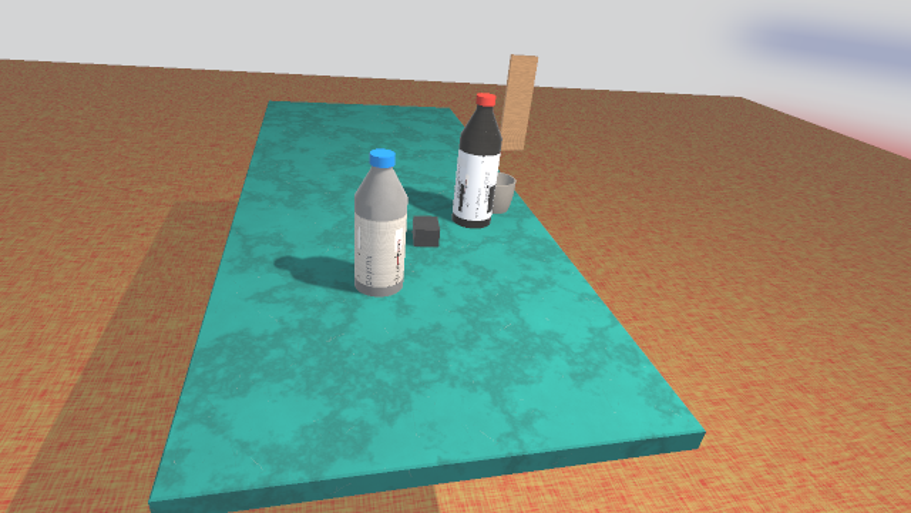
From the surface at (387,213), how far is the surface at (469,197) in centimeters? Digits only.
25.6
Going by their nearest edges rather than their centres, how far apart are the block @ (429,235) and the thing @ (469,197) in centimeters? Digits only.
5.2
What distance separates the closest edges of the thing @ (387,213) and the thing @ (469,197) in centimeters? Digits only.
19.3
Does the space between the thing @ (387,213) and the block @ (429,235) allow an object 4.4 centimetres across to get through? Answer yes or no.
yes
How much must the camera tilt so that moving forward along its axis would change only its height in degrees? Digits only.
60
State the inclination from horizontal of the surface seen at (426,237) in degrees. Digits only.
88
